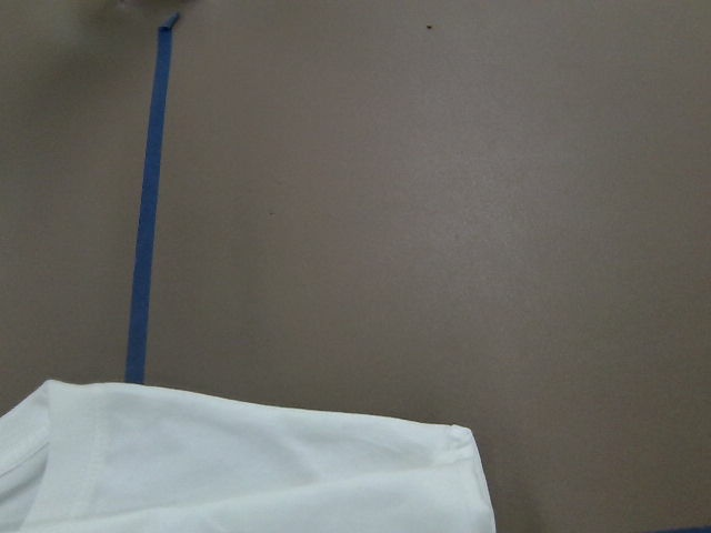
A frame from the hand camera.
Q: Tell me the distance from the camera to the spot at pixel (592, 157). [cm] Number only.
A: 31.0
Q: Measure the spot at pixel (8, 249) to the spot at pixel (632, 339), straight line. [cm] Number only.
A: 35.3
Q: Compute the depth of the spot at pixel (649, 353) in camera coordinates. [cm] Number only.
A: 26.1
Q: between the spot at pixel (16, 19) and the spot at pixel (632, 339) which is further from camera
A: spot at pixel (16, 19)
Q: Next, the distance between the spot at pixel (16, 19) and the spot at pixel (53, 281). [cm] Number only.
A: 22.7
Q: Nearer to camera: the spot at pixel (53, 281), or the spot at pixel (518, 512)?
A: spot at pixel (518, 512)
Q: how far away is the spot at pixel (8, 249) from the camera in this shot
[cm] Number only.
A: 30.2
Q: how far is it the spot at pixel (518, 512) to the spot at pixel (592, 157)
[cm] Number only.
A: 20.5
